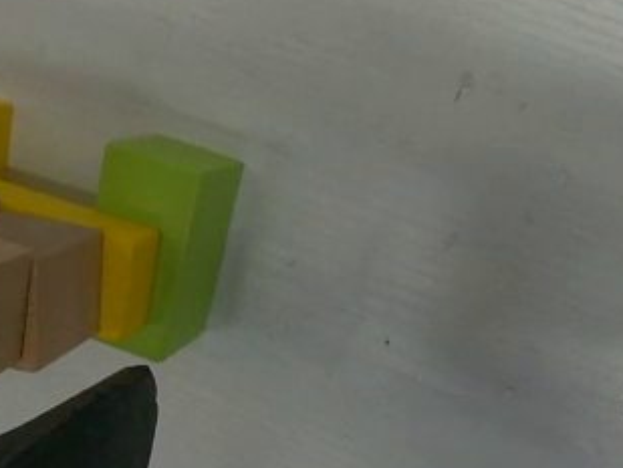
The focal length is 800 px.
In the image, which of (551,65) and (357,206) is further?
(357,206)

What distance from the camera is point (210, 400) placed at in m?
0.222

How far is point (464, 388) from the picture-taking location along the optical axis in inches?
7.87

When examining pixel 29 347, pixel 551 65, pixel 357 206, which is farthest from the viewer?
pixel 357 206

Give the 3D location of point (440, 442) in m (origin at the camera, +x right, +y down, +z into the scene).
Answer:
(0.034, 0.055, 0.205)

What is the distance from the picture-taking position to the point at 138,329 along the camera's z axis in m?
0.190

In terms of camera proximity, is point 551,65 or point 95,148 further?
point 95,148

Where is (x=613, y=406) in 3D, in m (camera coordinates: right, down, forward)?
(0.075, 0.043, 0.189)

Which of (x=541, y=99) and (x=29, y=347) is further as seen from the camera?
(x=541, y=99)

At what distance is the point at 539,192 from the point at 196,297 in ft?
0.292

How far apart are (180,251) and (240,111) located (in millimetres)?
39

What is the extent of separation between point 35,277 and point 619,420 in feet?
0.454

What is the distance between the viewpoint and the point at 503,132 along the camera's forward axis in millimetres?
185

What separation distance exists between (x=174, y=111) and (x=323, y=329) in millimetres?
67

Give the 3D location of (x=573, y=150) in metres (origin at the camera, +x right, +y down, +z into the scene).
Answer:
(0.061, -0.020, 0.180)

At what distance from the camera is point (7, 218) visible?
0.586 ft

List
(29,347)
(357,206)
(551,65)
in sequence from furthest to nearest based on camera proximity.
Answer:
(357,206) → (551,65) → (29,347)

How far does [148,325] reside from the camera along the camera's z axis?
0.194 m

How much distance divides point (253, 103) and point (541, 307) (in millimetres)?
87

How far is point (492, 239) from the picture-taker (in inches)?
7.48

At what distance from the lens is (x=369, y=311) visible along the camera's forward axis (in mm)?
203

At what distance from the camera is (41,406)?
238 millimetres

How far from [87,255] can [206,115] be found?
0.051 metres
